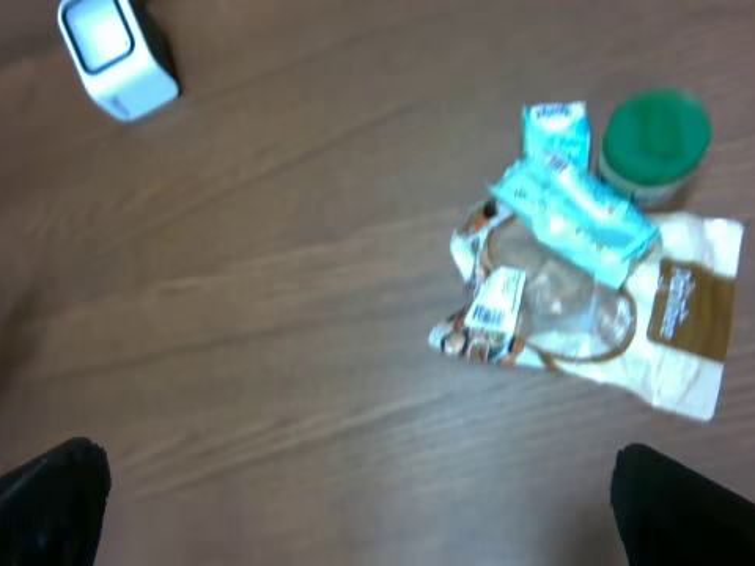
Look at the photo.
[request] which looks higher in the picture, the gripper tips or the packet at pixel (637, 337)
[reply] the packet at pixel (637, 337)
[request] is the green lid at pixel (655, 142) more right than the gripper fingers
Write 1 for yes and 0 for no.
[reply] 1
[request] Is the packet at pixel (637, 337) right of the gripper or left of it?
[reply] right
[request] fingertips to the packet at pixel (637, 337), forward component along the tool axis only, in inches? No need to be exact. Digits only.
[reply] 10
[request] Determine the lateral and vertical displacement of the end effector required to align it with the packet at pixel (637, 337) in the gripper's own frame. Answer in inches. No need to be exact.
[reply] right 8, down 5
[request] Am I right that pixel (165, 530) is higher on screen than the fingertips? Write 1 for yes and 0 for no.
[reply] 0
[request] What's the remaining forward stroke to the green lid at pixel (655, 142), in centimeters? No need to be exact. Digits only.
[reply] 29
